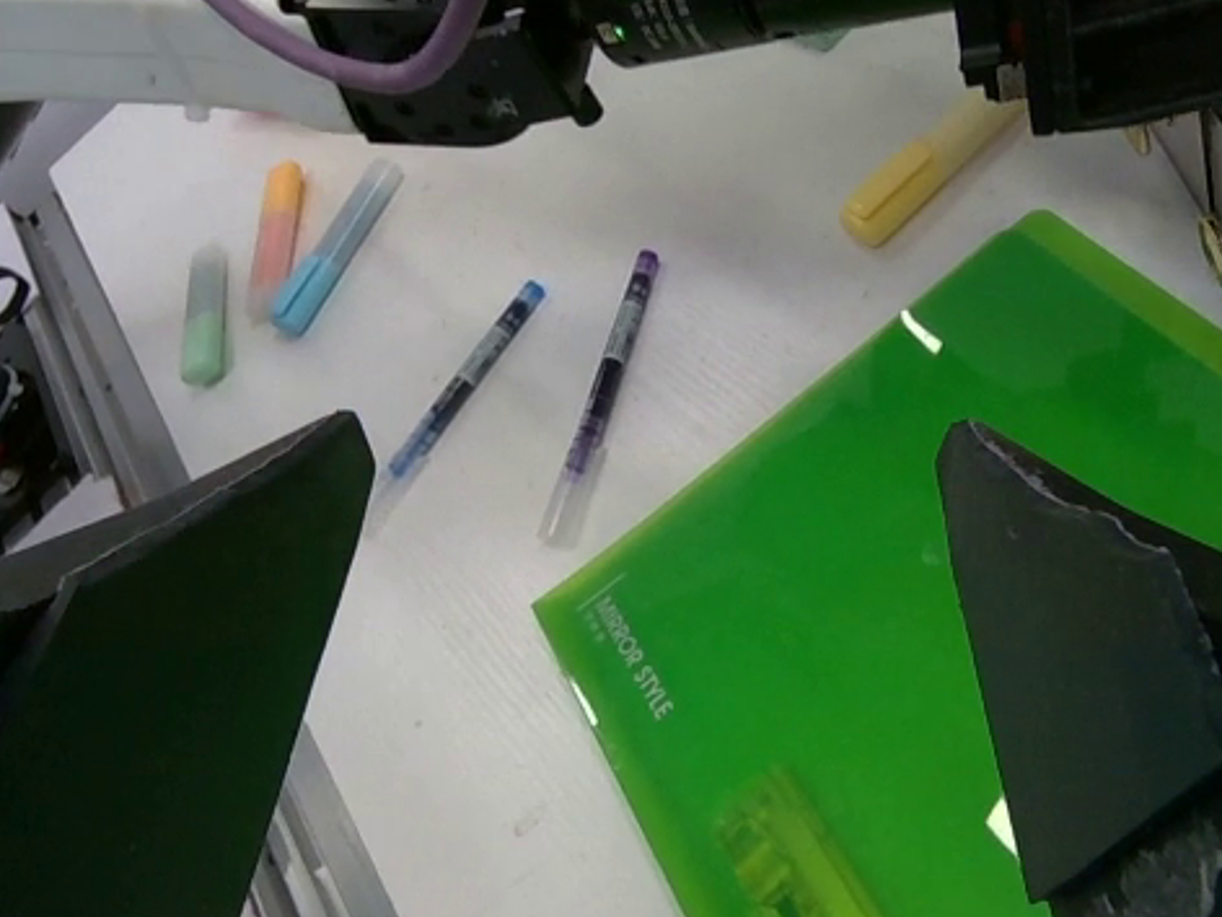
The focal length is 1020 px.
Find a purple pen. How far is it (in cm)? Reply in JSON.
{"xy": [565, 514], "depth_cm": 41.5}
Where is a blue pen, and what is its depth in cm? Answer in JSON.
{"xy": [299, 299], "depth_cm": 56.4}
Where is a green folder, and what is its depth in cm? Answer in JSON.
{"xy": [765, 654], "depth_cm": 34.0}
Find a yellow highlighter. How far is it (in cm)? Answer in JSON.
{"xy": [891, 195], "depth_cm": 41.0}
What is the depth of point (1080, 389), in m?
0.344
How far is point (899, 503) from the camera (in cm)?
35.0
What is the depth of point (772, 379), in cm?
40.6
